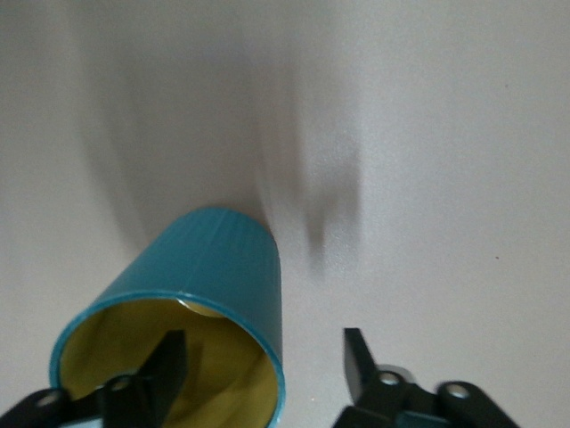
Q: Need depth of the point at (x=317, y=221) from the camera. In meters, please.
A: 0.196
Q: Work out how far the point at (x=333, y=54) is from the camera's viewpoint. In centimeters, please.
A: 17.0
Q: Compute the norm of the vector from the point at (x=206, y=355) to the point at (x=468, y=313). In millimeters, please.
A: 160
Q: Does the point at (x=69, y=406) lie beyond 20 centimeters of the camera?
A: No.
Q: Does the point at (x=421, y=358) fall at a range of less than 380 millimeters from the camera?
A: Yes.
